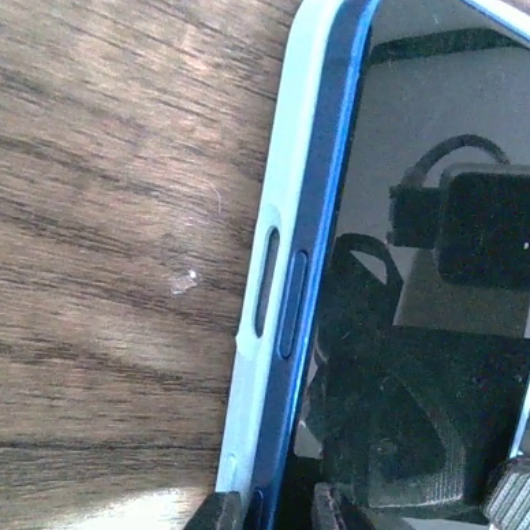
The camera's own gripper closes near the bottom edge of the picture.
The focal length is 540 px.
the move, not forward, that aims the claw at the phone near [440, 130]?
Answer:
right by 3 centimetres and up by 6 centimetres
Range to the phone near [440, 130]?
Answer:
~9 centimetres
